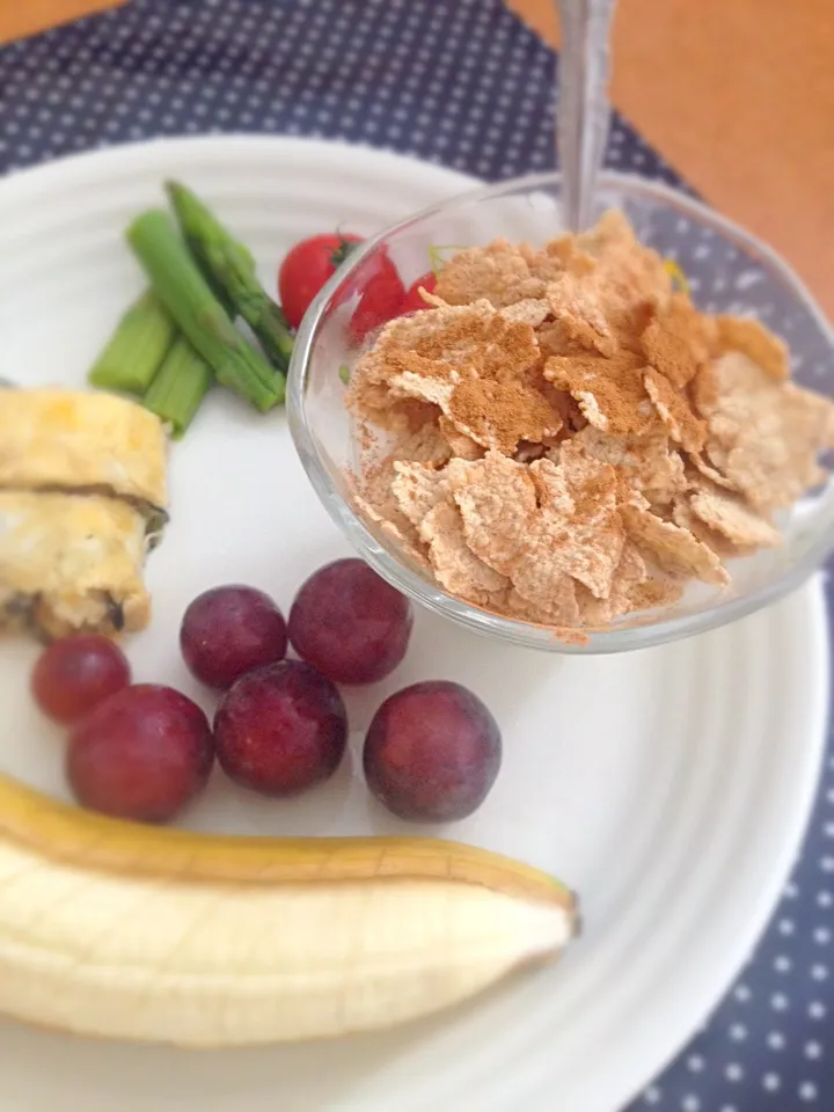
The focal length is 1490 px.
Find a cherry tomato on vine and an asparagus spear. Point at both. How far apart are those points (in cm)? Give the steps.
Cherry tomato on vine: pixel (311, 271), depth ≈ 32.0 cm
Asparagus spear: pixel (202, 311), depth ≈ 32.1 cm
Offset across the image ≈ 2.5 cm
Depth offset = 32.1 - 32.0 = 0.1 cm
Total distance = √(offset across the image² + depth offset²) = √(2.5² + 0.1²) = 2.5 cm
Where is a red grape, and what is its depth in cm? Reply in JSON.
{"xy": [432, 752], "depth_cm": 26.9}
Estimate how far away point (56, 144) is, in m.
0.355
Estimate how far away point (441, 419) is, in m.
0.273
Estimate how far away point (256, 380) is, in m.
0.317
